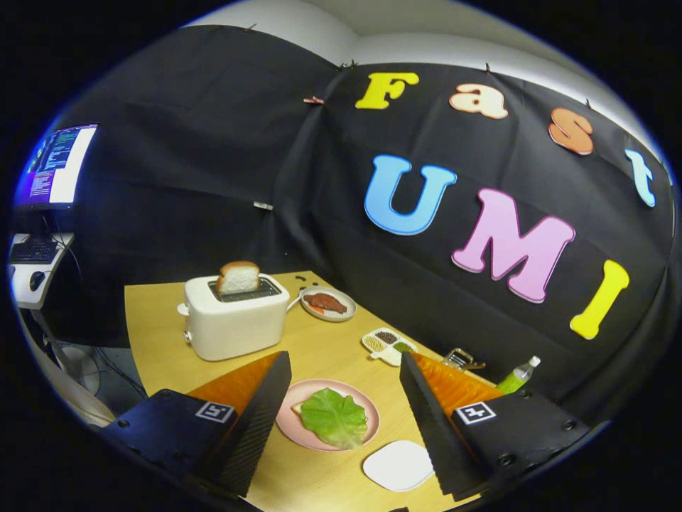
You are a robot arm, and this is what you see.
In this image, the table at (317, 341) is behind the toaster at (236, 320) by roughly 21 centimetres.
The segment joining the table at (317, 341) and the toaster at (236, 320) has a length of 28 centimetres.
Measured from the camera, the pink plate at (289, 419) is 31 centimetres away.
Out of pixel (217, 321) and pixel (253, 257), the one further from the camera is pixel (253, 257).
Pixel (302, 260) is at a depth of 114 centimetres.
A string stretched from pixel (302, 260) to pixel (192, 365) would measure 82 centimetres.
